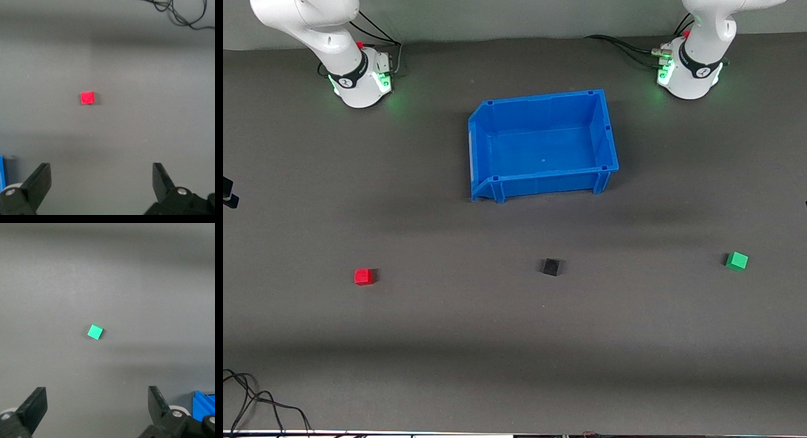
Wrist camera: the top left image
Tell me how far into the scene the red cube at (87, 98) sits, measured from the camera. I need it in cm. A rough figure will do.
55 cm
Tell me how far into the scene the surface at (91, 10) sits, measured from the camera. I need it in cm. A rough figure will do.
55 cm
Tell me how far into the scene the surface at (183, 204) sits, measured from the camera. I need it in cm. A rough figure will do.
9 cm
